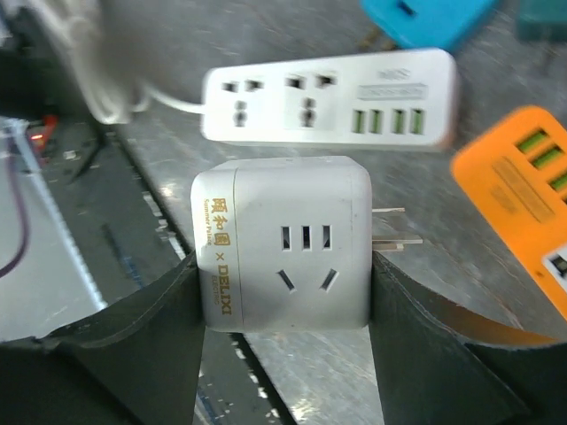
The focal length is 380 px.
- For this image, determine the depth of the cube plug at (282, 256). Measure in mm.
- Maybe 120 millimetres.
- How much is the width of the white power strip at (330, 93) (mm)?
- It's about 50 millimetres across.
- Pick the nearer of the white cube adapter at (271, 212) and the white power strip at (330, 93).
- Going with the white cube adapter.
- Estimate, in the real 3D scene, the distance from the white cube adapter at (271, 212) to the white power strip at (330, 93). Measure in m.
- Looks like 0.125 metres.
